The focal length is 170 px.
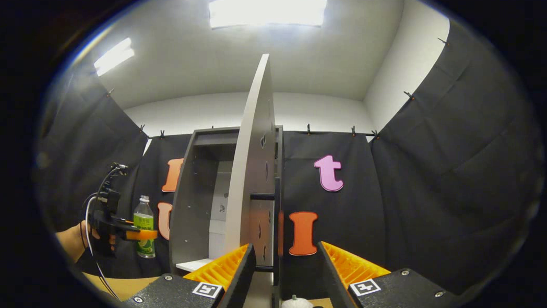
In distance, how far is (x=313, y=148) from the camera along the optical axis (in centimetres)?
96.3

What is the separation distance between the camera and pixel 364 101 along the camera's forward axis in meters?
2.074

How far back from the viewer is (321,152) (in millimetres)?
953

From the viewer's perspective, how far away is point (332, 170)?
88.8 cm

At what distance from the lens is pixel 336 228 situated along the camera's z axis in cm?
71.3

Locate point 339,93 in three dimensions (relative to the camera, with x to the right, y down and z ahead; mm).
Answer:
(876, -950, 2018)

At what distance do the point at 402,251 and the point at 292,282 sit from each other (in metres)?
0.593

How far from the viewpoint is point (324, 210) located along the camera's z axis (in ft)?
2.517

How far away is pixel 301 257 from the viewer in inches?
24.62

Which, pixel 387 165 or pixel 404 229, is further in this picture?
pixel 387 165

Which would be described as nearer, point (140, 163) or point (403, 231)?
point (403, 231)

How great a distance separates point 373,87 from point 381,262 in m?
2.198

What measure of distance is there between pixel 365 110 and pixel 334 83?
58.1 cm

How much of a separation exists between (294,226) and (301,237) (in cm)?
7.2

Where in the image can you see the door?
[253,195]

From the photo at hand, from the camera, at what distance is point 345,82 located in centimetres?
184.6

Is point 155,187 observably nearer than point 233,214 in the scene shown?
No

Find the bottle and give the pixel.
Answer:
[144,226]

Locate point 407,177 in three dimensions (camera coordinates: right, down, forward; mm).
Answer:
(717, 126, 675)
